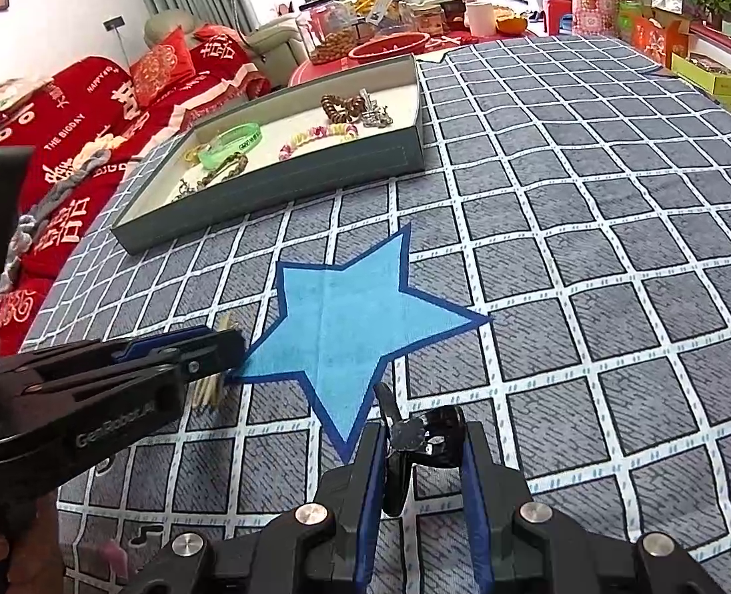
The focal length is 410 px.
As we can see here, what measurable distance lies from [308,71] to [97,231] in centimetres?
89.0

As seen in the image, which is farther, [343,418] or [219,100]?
[219,100]

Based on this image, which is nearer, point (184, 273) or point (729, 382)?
point (729, 382)

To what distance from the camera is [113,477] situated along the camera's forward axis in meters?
0.19

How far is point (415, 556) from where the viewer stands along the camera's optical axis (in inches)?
4.76

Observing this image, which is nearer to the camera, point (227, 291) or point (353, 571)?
point (353, 571)

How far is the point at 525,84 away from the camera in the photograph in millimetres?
352

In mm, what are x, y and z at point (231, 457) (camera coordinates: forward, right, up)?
(174, -64, -72)

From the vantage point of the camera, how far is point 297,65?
2.33 metres

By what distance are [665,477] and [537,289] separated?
104 mm

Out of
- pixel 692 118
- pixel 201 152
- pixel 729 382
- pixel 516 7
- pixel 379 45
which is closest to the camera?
pixel 729 382

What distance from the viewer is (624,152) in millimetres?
234

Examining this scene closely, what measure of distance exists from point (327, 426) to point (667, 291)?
0.558 ft

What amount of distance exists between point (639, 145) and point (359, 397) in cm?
26.3

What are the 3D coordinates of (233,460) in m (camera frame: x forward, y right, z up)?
(0.172, -0.063, -0.073)

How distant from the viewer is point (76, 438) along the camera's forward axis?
3.57 inches

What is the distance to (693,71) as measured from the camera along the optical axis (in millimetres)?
1182

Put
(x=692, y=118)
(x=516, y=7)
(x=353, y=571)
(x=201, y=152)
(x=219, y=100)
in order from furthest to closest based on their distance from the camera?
(x=516, y=7) → (x=219, y=100) → (x=201, y=152) → (x=692, y=118) → (x=353, y=571)

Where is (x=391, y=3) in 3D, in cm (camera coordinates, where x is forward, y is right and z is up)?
(106.7, 4.8, 94.4)

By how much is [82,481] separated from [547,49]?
63.4cm

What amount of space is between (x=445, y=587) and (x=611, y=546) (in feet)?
0.24

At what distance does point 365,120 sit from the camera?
1.166 feet

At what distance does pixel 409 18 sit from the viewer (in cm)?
107.0
